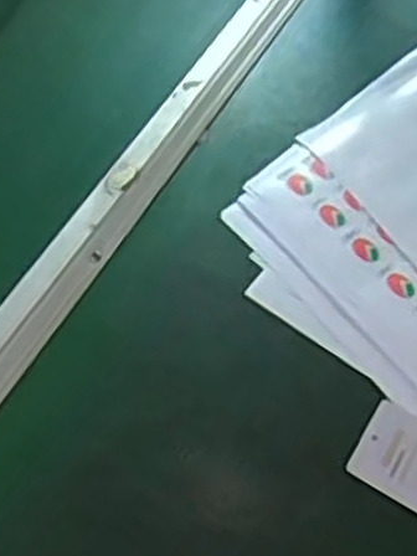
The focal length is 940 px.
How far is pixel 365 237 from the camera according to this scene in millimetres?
632

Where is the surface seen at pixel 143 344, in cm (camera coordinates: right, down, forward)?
(-4.1, 4.0, 60.2)

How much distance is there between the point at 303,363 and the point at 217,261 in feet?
0.294

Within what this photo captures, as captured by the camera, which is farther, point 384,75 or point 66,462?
point 384,75

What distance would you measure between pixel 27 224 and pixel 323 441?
55.8 centimetres

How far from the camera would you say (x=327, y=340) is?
600 mm

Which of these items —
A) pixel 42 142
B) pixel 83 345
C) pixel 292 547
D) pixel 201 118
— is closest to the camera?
pixel 292 547

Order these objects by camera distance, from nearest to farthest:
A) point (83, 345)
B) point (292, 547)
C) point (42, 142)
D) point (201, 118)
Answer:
point (292, 547), point (83, 345), point (201, 118), point (42, 142)

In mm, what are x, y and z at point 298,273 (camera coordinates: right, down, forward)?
(59, -3, 621)

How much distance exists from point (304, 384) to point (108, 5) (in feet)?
1.680

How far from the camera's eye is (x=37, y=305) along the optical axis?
608 millimetres

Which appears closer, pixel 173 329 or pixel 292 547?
pixel 292 547

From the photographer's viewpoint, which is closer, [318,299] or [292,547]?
[292,547]

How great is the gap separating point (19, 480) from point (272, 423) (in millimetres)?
148

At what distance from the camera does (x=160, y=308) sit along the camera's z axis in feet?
2.011

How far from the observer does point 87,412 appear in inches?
22.80

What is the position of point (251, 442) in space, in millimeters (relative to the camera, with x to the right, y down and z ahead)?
(25, 94, 566)

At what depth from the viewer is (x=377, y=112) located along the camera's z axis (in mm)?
687

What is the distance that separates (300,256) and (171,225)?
9.0 cm

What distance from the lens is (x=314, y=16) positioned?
760 mm

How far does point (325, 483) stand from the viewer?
0.554 metres

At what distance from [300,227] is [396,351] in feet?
0.347

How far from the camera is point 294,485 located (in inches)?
21.72
